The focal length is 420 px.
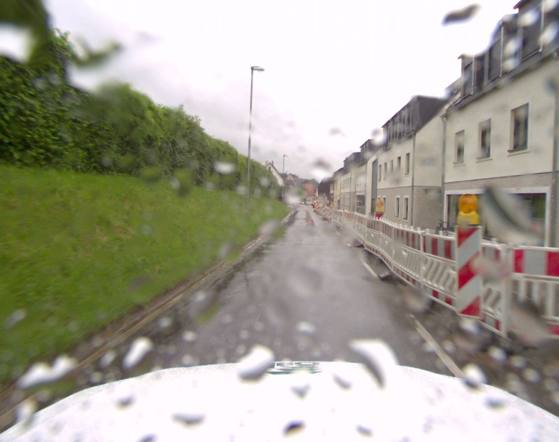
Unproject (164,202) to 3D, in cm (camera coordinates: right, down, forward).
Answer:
(-327, -54, 1196)

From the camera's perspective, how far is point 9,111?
337 inches

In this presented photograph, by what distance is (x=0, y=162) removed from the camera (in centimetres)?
838

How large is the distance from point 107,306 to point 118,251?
2148 millimetres

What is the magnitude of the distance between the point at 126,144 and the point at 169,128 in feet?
16.1

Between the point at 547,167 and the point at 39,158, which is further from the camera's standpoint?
the point at 547,167

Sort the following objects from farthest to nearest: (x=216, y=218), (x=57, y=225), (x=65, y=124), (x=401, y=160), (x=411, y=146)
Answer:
(x=401, y=160) → (x=411, y=146) → (x=216, y=218) → (x=65, y=124) → (x=57, y=225)

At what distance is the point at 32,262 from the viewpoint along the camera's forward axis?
17.2ft

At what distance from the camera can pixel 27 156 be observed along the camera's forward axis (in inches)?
377

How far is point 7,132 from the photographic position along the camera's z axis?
884 centimetres

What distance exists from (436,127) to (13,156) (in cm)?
2212

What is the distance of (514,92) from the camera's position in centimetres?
1326

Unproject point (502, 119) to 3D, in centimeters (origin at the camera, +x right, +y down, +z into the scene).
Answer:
(748, -339, 1404)

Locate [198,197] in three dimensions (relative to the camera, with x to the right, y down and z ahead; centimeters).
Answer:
(-318, -92, 1647)

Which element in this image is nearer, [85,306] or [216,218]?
[85,306]

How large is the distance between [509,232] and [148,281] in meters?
12.1

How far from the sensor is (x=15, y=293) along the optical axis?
178 inches

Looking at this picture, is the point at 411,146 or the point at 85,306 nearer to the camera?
the point at 85,306

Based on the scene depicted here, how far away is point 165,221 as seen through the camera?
1069 centimetres

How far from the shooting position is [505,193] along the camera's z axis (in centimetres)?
1389

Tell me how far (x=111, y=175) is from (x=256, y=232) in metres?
7.85

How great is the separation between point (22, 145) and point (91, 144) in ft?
7.69

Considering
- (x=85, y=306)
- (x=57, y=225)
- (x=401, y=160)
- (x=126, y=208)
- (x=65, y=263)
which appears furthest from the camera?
(x=401, y=160)
